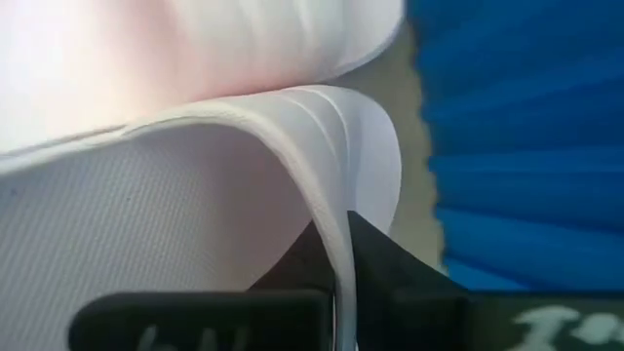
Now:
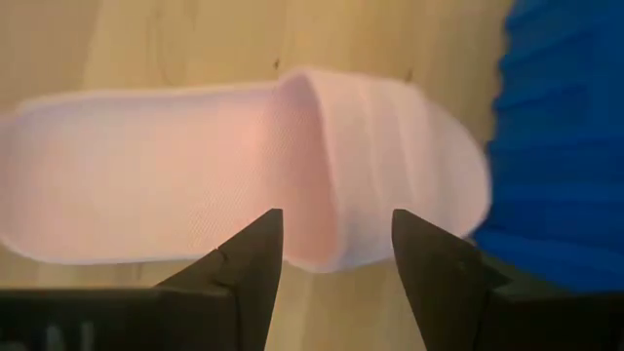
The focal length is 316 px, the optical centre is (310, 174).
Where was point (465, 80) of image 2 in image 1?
out of view
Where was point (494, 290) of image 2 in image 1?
on the gripper
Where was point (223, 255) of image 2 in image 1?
on the gripper
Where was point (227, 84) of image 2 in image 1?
out of view
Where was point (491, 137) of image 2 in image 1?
out of view
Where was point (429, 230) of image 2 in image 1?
on the gripper
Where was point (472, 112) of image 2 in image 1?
out of view
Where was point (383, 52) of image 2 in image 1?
out of view
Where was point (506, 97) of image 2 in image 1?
out of view
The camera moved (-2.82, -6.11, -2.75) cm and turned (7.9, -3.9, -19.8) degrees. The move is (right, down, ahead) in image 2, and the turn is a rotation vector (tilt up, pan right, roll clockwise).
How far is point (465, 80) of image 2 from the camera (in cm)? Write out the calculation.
Match in image 1: out of view, so can't triangulate
Depth by eye ≈ 22.6 cm
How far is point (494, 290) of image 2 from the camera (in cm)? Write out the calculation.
Match in image 1: it moves with the camera, so can't triangulate
Depth by eye ≈ 5.6 cm
